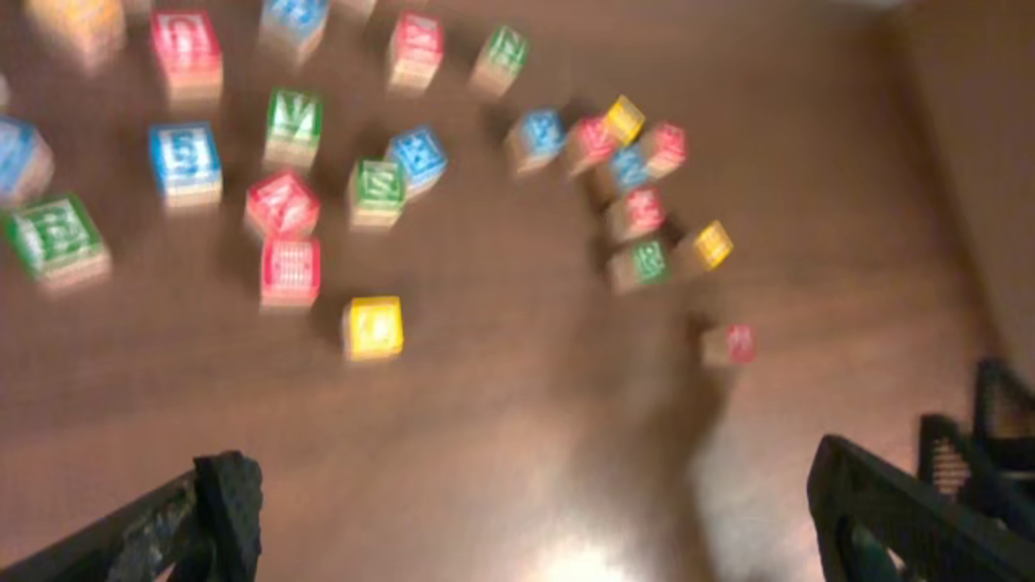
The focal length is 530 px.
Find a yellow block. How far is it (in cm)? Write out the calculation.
Pixel: (375, 312)
Edges: (375, 298), (375, 358)
Size in pixels = 358 - 298 = 60 px
Actual size: about 3.7 cm
Distance = focal length * actual size / size in pixels = 530 * 3.7 / 60 = 32.7 cm
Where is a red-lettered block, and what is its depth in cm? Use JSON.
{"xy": [282, 210], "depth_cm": 32.0}
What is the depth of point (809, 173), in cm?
66.2
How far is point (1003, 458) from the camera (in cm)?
38.2
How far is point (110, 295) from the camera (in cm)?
29.5
